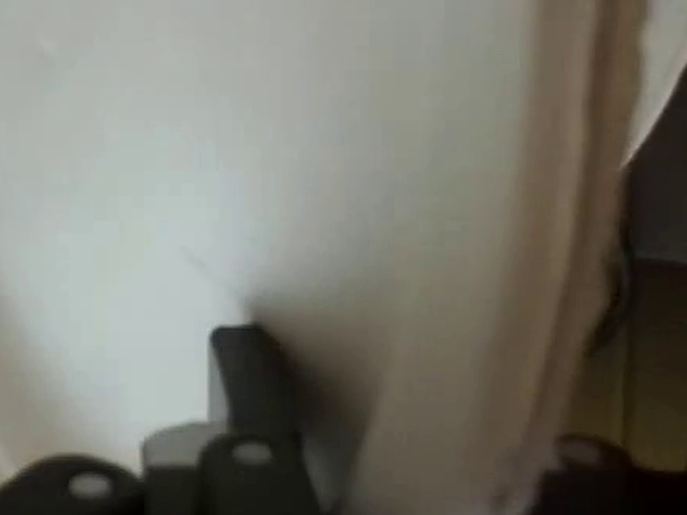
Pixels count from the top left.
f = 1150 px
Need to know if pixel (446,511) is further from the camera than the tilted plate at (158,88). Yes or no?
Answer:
no
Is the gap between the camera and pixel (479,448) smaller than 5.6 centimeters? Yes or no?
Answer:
no
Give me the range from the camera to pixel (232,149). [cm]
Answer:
about 17 centimeters
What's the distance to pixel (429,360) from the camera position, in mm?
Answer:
about 131 millimeters
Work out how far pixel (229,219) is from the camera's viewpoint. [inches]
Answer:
about 7 inches
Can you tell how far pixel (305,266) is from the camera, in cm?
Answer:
about 16 centimeters
